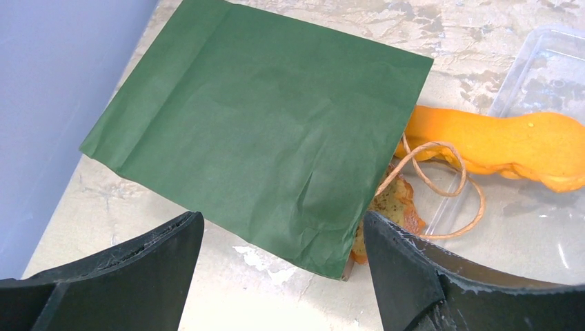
> Can you tell me which is farther away, the spot at pixel x=470, y=43 or the spot at pixel x=77, y=115? Answer in JSON.
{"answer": "spot at pixel x=77, y=115"}
> Where along the depth axis is the spot at pixel x=468, y=147, counting from the camera (centimetres)? Answer in JSON.
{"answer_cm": 26.7}
> camera to the spot at pixel x=244, y=184 distance pls
(Unit: centimetres) Answer in JSON.
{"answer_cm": 23.5}
> distance from camera to the spot at pixel x=506, y=204 (centimetres)? Answer in JSON.
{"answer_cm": 29.5}
> The spot at pixel x=495, y=115 — depth (centimetres)? Answer in JSON.
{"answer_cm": 32.6}
> What's the length of the vector from the spot at pixel x=470, y=43 to the spot at pixel x=495, y=115 (centimetres)? Answer in JSON.
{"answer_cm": 10.2}
> how far is the spot at pixel x=77, y=115 from the spot at pixel x=506, y=204 in real life
(Unit: centimetres) Answer in JSON.
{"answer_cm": 57.5}
